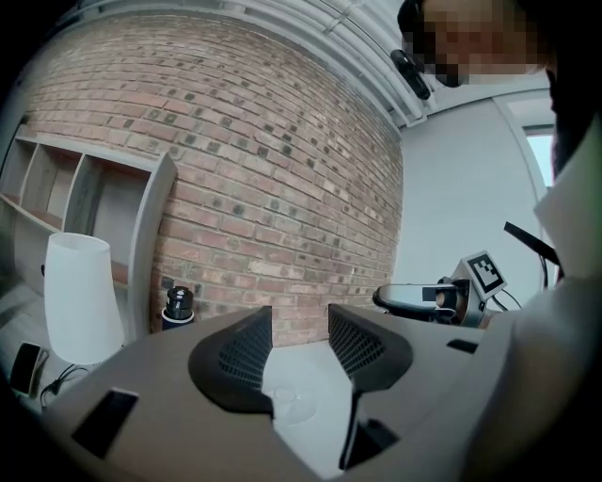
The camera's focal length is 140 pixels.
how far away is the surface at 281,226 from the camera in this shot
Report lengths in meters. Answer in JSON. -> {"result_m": 0.524}
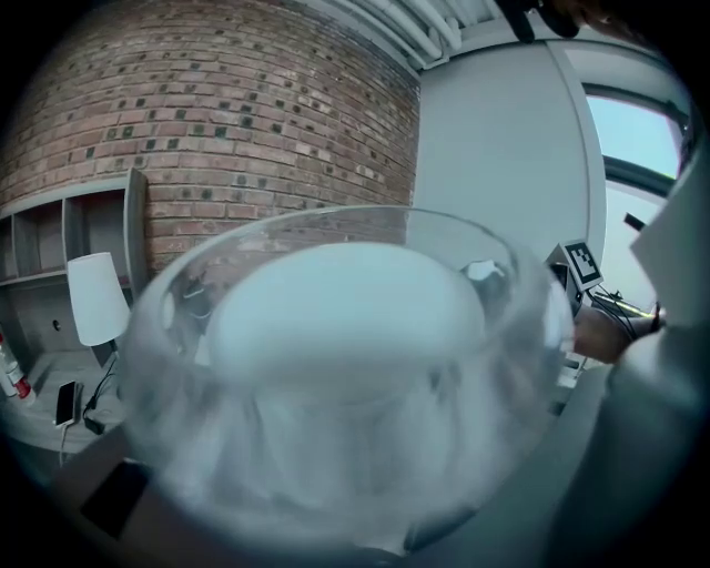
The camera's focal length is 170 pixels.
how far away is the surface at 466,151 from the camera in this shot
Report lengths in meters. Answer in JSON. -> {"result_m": 0.814}
